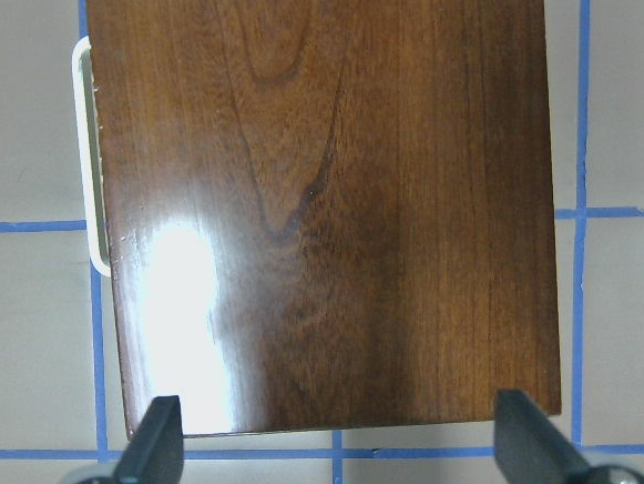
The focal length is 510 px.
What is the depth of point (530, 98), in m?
0.292
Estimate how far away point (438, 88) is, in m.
0.292
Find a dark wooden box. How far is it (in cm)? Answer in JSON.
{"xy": [325, 195], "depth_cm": 29.8}
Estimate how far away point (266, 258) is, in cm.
30.1
